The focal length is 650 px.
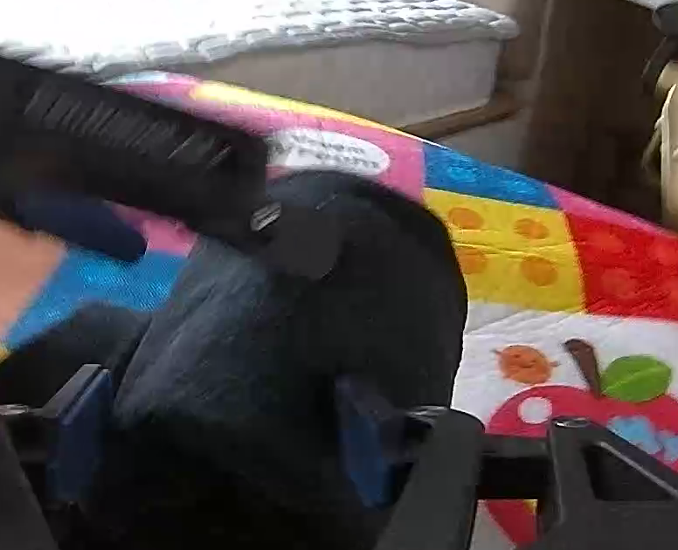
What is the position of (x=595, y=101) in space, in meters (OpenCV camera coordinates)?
(0.657, -0.415, 1.516)

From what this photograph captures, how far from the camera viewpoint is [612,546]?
0.205ft

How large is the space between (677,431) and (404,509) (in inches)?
10.63

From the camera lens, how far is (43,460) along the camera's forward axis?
87 mm

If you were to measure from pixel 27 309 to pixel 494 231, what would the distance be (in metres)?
0.269

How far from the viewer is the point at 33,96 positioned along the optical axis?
11.0 cm

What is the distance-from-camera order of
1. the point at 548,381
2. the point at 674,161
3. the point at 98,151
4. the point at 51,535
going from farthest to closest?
the point at 674,161, the point at 548,381, the point at 98,151, the point at 51,535

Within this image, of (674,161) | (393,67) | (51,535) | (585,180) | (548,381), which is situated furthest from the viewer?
(585,180)

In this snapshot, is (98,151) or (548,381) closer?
(98,151)

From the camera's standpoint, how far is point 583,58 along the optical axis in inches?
54.66

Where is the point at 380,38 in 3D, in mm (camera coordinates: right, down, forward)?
(70, -349, 932)

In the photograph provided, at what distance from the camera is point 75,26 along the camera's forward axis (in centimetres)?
77.8

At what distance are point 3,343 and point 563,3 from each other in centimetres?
130.9

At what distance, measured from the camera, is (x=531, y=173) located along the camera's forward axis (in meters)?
1.479

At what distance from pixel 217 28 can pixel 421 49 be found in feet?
1.165

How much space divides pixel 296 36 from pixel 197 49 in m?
0.155

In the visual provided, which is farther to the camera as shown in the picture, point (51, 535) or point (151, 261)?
point (151, 261)

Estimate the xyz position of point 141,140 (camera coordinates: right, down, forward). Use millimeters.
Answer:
(-38, -26, 120)

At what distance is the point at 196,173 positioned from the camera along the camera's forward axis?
0.129 metres

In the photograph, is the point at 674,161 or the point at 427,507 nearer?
the point at 427,507

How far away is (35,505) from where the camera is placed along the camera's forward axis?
0.217 feet

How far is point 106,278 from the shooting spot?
12.70 inches

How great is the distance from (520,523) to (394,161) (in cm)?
28.0
